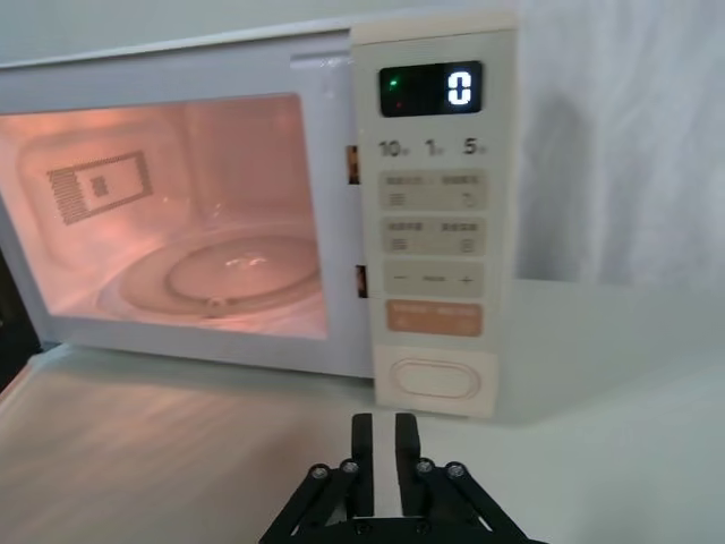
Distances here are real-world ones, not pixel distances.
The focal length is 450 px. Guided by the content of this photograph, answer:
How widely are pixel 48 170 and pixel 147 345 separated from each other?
19.3cm

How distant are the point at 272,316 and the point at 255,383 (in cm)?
5.6

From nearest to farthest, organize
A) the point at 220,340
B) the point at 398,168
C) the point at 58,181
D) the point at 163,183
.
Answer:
the point at 398,168, the point at 220,340, the point at 58,181, the point at 163,183

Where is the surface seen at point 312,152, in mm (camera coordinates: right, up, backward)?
(-28, 69, -251)

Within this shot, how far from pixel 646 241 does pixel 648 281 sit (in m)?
0.053

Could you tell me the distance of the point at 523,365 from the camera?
1.202 ft

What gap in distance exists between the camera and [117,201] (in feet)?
1.629

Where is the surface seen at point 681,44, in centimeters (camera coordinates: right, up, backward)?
(32.9, 23.7, -45.5)

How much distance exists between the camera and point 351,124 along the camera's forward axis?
0.783 feet

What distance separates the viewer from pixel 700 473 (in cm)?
26.3

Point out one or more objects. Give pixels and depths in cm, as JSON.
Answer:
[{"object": "orange key", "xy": [433, 319], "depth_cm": 27.3}]

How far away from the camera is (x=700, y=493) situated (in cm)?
25.0

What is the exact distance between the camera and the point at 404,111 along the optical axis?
22.8 centimetres

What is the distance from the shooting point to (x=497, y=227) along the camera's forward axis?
0.789 feet

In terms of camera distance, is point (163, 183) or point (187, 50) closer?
point (187, 50)

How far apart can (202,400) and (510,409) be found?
0.772 ft

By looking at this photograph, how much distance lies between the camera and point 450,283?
26.0 cm

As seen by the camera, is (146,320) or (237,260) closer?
(146,320)
